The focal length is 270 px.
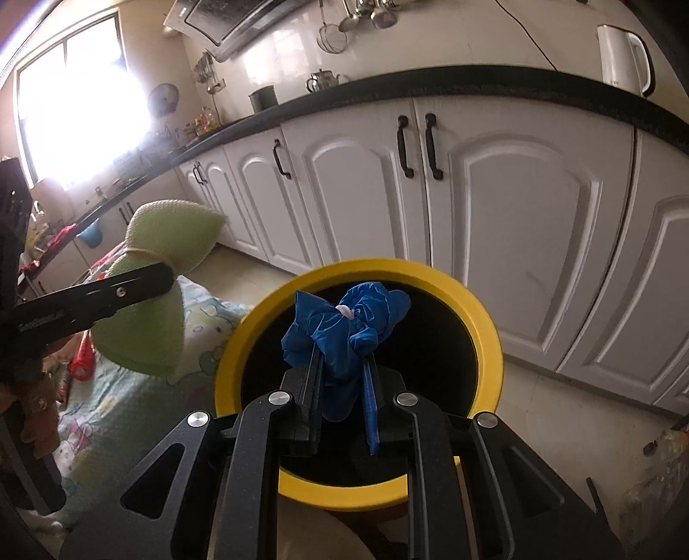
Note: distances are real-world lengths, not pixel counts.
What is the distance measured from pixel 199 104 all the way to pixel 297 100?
6.374 ft

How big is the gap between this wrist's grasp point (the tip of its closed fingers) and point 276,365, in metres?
0.203

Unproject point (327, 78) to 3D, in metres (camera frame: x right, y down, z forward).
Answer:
(-0.063, -0.851, 0.858)

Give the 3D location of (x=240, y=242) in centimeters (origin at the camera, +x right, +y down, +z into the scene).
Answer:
(-54.5, -21.5, 132.8)

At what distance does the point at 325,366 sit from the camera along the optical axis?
103 mm

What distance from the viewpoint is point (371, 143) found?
19.31 inches

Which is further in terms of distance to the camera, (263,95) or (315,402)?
(263,95)

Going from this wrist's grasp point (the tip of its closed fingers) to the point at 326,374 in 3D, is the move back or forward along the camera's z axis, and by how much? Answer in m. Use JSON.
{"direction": "back", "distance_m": 0.026}

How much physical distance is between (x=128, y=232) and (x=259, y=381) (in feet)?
0.670

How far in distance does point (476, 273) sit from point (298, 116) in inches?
22.01

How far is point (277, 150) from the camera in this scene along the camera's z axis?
681 mm

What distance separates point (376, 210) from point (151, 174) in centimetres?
154.2

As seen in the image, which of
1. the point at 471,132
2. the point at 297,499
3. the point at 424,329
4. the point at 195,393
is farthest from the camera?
the point at 471,132

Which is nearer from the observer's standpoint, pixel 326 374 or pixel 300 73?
pixel 326 374

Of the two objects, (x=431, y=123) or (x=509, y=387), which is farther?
(x=509, y=387)

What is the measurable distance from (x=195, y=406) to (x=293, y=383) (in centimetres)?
21.1

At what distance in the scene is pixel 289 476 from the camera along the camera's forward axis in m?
0.154

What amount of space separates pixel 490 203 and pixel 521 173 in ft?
0.281

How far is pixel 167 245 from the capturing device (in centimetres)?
14.7

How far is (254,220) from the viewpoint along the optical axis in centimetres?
104.6

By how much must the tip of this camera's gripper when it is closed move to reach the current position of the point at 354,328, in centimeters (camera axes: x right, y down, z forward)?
(0.4, -1.6, -1.4)

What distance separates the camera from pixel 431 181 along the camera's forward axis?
1.506ft

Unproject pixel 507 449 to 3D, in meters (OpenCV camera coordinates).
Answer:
(0.045, 0.045, 0.050)

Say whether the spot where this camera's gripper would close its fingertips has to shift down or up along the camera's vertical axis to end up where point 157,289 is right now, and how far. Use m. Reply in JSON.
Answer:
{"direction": "up", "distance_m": 0.032}

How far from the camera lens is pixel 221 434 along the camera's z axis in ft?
0.209

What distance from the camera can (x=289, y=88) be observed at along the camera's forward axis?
1.135 meters

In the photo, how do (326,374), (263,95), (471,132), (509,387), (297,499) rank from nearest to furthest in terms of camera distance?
(326,374)
(297,499)
(471,132)
(509,387)
(263,95)
